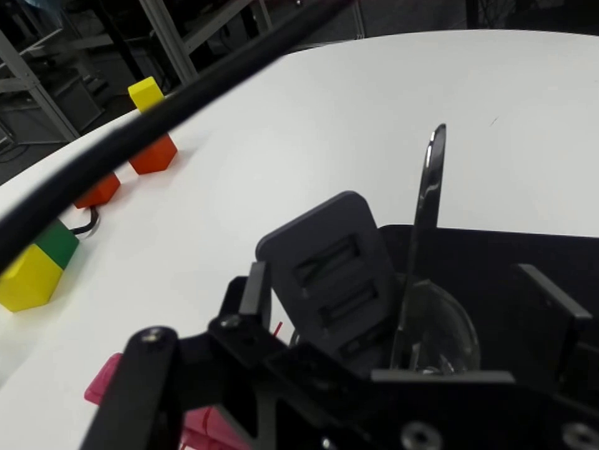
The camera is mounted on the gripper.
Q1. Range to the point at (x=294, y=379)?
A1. 87 millimeters

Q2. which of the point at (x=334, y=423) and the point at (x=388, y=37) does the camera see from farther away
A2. the point at (x=388, y=37)

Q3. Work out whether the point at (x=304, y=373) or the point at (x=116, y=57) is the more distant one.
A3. the point at (x=116, y=57)

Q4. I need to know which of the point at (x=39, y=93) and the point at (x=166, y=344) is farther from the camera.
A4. the point at (x=39, y=93)

